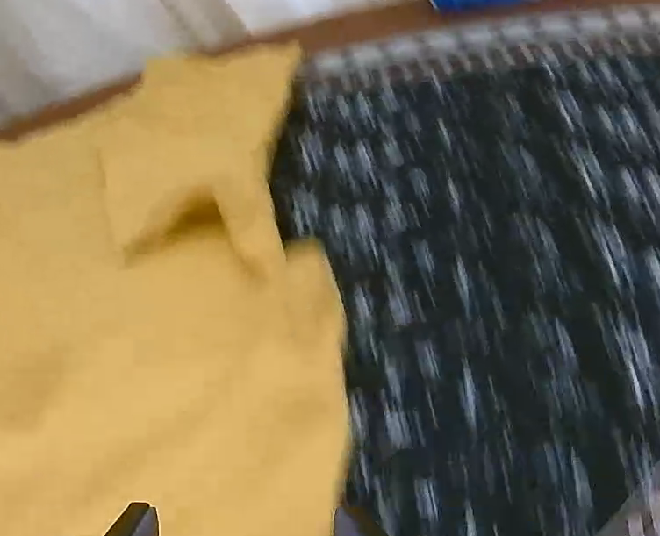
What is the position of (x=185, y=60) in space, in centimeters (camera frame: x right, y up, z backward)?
(-9.0, 13.7, -40.9)

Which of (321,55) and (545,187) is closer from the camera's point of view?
(545,187)

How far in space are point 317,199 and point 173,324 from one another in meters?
0.08

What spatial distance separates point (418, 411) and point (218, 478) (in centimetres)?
7.3

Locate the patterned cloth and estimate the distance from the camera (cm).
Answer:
(584,283), 21.7 cm

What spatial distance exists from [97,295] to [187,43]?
25.3cm

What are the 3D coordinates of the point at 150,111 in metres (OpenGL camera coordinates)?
(-0.107, 0.098, -0.385)

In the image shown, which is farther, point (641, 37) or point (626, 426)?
point (641, 37)

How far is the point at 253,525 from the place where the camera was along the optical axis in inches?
7.86

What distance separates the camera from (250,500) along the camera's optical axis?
0.676ft

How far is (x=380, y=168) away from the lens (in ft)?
0.96

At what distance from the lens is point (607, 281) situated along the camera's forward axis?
0.21 metres

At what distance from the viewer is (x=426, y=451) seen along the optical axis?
7.50 inches

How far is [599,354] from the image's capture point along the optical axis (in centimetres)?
19.5

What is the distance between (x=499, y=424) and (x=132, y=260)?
0.19 meters

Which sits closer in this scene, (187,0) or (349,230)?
(349,230)

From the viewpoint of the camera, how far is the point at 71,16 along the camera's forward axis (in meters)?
0.45

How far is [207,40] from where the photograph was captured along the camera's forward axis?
0.47m
